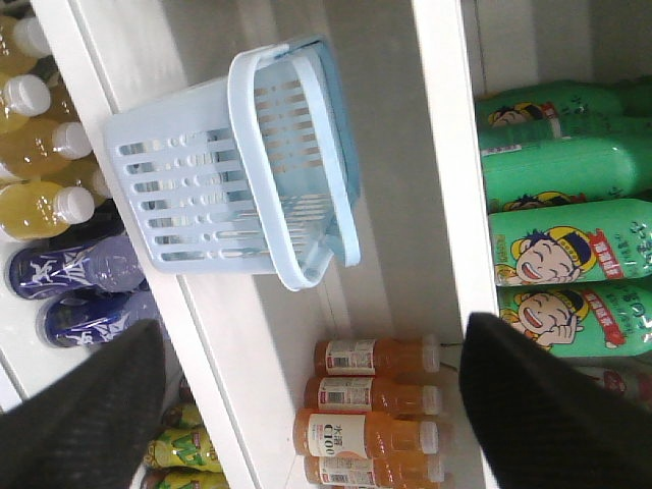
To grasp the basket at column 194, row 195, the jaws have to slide left.
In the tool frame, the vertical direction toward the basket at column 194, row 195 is down.
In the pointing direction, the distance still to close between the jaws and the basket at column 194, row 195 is 29 centimetres.
